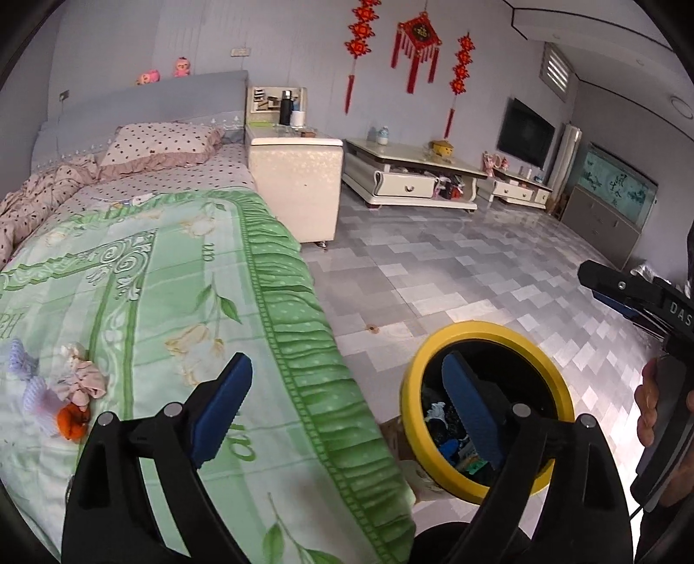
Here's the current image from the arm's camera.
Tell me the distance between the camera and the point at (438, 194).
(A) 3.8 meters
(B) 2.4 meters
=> (B) 2.4 meters
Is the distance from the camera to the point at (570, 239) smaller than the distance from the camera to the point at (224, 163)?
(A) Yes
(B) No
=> (B) No
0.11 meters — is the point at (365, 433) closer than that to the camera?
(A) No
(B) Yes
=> (A) No
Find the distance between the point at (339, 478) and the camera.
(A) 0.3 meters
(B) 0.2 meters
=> (B) 0.2 meters
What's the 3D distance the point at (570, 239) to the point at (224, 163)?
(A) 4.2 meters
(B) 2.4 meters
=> (A) 4.2 meters
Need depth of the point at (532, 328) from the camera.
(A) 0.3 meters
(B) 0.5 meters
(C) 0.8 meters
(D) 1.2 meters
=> (D) 1.2 meters
